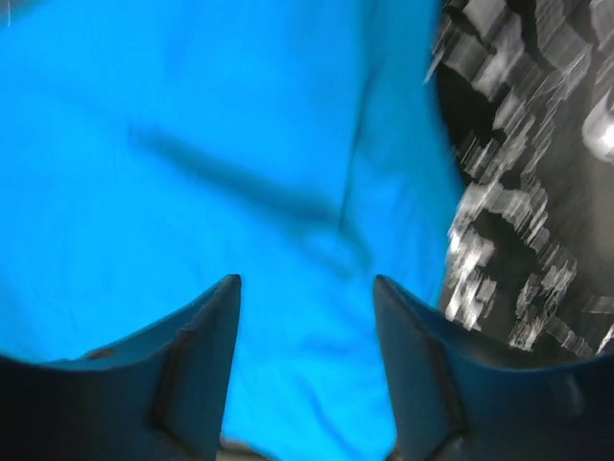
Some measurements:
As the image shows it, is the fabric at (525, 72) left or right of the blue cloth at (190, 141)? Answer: Right.
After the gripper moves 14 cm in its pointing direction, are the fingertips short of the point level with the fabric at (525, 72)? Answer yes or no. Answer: No.
